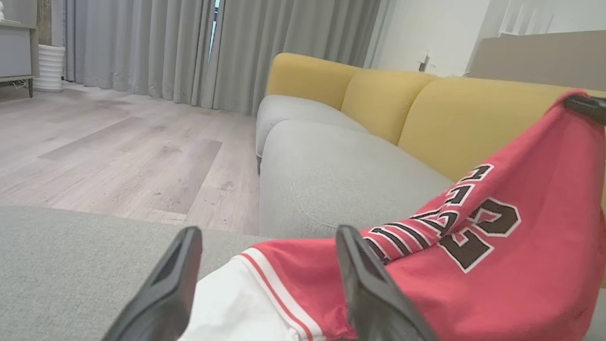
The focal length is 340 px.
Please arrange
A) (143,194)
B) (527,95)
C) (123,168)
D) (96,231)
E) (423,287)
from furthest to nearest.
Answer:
(123,168) → (143,194) → (527,95) → (96,231) → (423,287)

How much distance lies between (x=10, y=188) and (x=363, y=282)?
1407 mm

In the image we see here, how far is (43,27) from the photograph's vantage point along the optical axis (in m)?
2.524

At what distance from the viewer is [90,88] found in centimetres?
314.1

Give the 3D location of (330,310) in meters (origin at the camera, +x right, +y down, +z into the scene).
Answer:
(0.023, 0.113, 0.270)

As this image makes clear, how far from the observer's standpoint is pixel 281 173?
35.82 inches

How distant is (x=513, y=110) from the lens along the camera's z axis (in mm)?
1042

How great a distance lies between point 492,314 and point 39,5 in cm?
334.3

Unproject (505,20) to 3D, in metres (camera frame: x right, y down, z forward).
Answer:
(0.933, -0.690, 1.753)

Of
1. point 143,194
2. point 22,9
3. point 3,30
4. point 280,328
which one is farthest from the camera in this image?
point 22,9

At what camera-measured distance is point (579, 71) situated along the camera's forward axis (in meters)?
1.234

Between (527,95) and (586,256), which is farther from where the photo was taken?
(527,95)

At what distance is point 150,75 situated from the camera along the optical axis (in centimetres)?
333.5

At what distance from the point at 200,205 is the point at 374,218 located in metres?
0.850

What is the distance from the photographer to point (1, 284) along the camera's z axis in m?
0.234

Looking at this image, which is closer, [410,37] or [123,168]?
[123,168]

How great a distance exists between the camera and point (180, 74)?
3372 mm

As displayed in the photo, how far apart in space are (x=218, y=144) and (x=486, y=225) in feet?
6.799

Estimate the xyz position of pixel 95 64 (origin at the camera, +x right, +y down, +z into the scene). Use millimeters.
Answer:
(-1989, -1029, 3226)

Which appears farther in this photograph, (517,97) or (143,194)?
(143,194)

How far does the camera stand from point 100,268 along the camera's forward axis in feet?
0.922

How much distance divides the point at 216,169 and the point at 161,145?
1.383ft

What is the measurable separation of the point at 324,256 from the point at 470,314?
120mm
